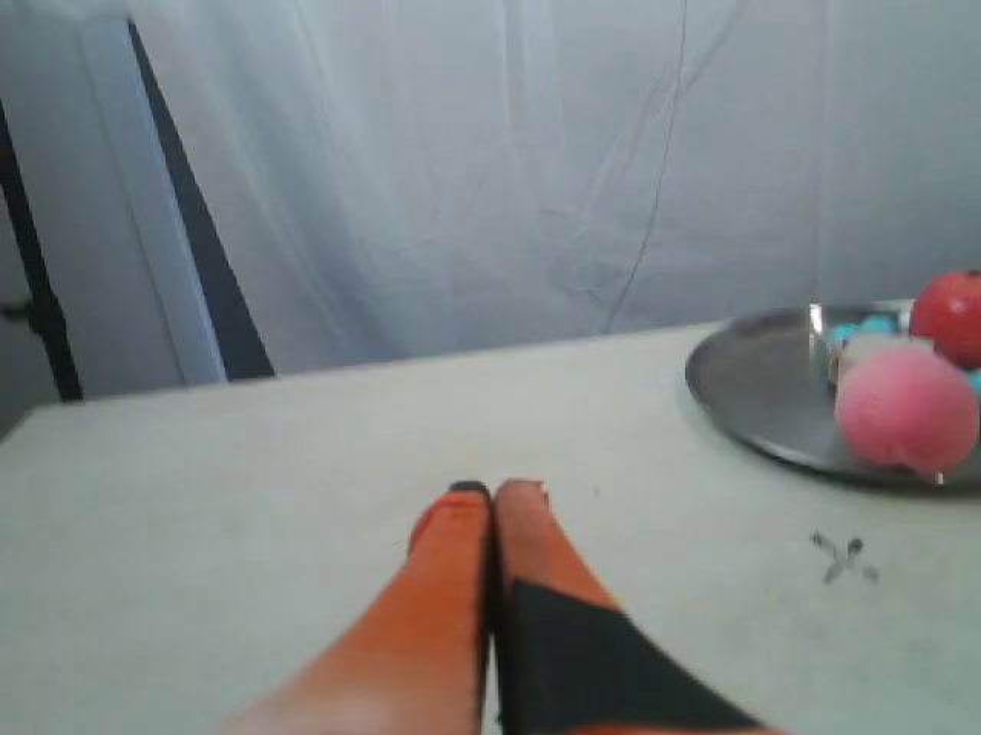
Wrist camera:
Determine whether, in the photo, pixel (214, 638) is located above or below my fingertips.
Below.
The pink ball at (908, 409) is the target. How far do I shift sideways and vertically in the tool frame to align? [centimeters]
Right 24.3 centimeters, down 12.5 centimeters.
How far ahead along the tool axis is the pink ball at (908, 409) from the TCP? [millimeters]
299 millimeters.
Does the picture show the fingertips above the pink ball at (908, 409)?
No.
